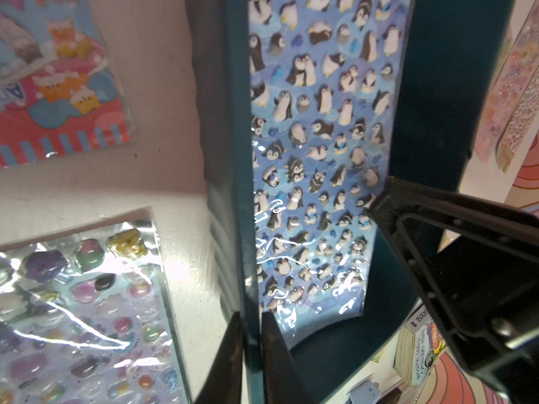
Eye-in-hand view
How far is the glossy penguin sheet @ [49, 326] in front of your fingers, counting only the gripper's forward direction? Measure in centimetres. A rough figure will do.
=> 1 centimetre
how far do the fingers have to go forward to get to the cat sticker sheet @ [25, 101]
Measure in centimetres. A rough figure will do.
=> 3 centimetres
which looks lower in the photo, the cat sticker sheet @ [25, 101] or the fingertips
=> The fingertips
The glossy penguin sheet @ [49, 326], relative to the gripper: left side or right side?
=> Left
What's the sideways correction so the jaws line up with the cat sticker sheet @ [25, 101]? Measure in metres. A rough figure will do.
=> 0.08 metres to the left
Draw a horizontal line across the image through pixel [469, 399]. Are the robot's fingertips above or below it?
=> Above
